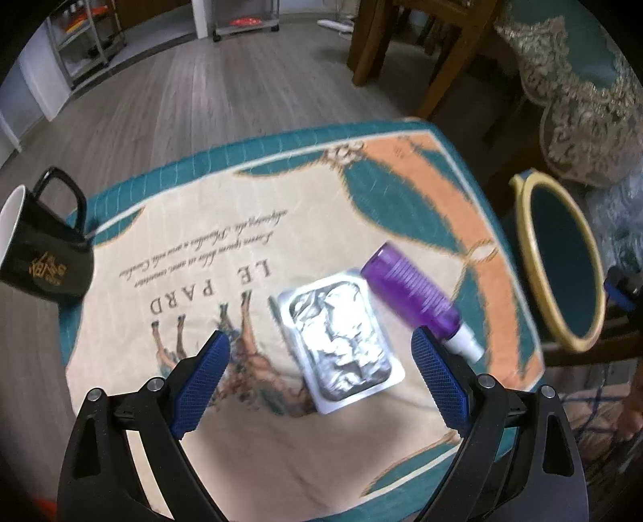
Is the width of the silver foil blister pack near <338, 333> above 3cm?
Yes.
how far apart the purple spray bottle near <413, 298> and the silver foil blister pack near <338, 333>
6.1cm.
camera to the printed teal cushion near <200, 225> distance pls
19.8cm.
